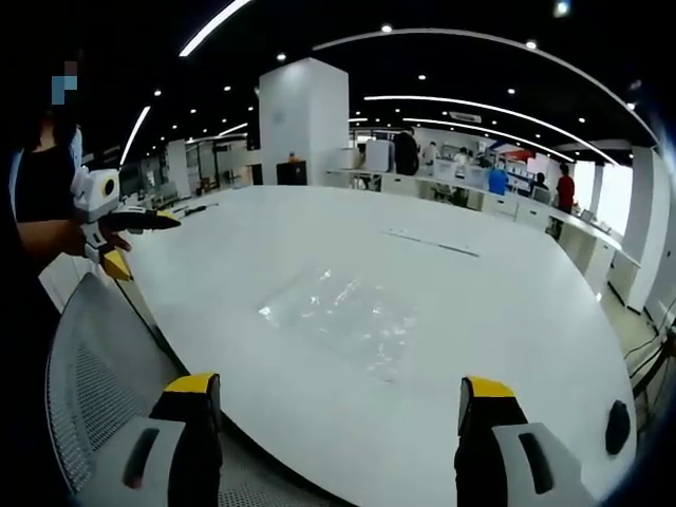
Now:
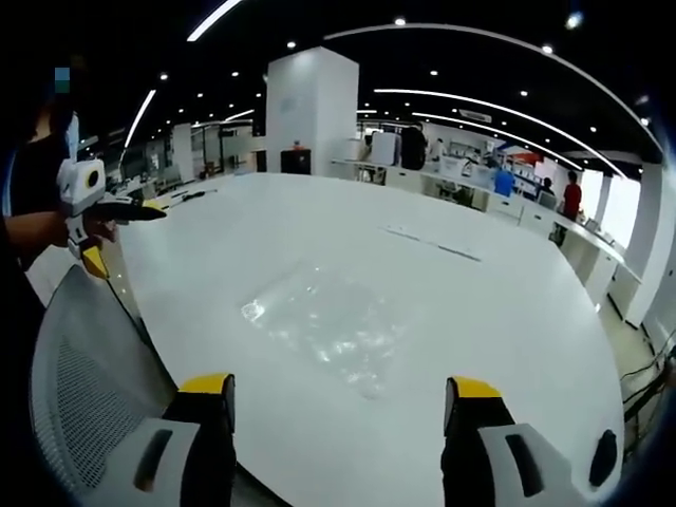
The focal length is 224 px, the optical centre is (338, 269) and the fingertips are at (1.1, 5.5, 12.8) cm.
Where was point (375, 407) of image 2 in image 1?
[392, 392]
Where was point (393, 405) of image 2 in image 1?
[409, 388]
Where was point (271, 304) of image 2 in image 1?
[286, 305]
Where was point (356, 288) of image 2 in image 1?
[364, 287]
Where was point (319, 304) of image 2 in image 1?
[331, 303]
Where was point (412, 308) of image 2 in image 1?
[419, 302]
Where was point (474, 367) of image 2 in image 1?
[482, 355]
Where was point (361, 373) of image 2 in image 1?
[377, 361]
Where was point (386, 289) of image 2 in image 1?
[392, 287]
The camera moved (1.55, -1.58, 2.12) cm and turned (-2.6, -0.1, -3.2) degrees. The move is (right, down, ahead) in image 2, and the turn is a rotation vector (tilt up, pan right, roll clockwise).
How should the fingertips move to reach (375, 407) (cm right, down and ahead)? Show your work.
Same point in image 1: (392, 392)
Lens distortion: too large to triangulate
Depth by eye ~ 19.9 cm
Right of the camera ~ 3.8 cm
Down from the camera ~ 14.3 cm
From the fingertips = (right, down, depth) - fingertips = (3.8, 14.3, 19.9) - (1.1, 5.5, 12.8) = (2.7, 8.8, 7.1) cm
Between the fingers? no
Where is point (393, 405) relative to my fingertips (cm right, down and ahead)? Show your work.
Same point in image 1: (409, 388)
Lens distortion: too large to triangulate
Depth by eye ~ 20.0 cm
Right of the camera ~ 5.8 cm
Down from the camera ~ 14.3 cm
From the fingertips = (right, down, depth) - fingertips = (5.8, 14.3, 20.0) - (1.1, 5.5, 12.8) = (4.7, 8.8, 7.2) cm
Between the fingers? no
